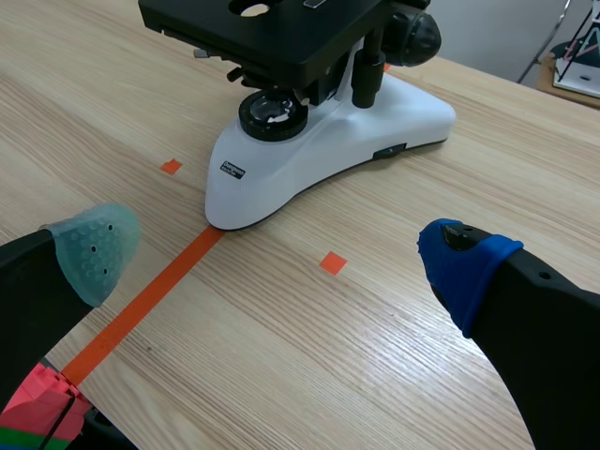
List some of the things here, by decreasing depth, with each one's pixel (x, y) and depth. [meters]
- orange tape square: [171, 167], 0.412 m
- white and black microscope: [324, 104], 0.365 m
- orange tape square: [333, 262], 0.345 m
- orange tape strip: [96, 351], 0.294 m
- red plastic block: [43, 395], 0.242 m

